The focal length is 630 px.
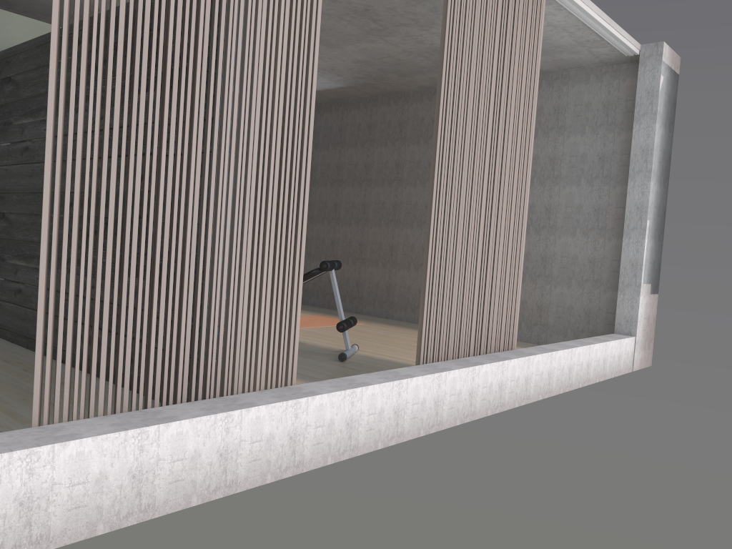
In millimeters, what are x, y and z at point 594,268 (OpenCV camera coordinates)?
(2206, -59, 6122)

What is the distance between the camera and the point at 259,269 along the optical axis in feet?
8.46

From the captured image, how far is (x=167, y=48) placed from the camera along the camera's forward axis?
2197 mm

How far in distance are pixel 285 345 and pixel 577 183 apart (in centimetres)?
444

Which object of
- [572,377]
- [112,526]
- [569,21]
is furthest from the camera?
[569,21]

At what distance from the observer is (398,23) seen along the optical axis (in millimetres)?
5341

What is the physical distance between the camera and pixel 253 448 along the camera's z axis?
7.76 ft

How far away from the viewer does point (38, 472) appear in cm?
178

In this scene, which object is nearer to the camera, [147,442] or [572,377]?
[147,442]

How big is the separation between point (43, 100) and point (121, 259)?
5.01 ft

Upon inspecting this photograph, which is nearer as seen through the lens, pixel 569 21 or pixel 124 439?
pixel 124 439

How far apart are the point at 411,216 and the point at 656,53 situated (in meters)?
3.13

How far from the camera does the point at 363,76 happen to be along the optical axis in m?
7.08

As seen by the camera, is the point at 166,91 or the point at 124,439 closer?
the point at 124,439

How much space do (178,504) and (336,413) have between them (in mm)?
777

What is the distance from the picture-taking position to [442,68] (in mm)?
3432

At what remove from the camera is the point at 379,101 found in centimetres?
792

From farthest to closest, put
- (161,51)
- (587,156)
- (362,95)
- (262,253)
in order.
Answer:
(362,95), (587,156), (262,253), (161,51)

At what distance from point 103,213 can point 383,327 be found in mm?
5104

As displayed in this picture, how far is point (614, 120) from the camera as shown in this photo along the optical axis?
6016 millimetres

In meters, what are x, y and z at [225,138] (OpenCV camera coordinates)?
(-0.54, -0.52, 2.42)

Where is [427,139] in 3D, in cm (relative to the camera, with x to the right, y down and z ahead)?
(72, -159, 744)

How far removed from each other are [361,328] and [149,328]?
4.56m
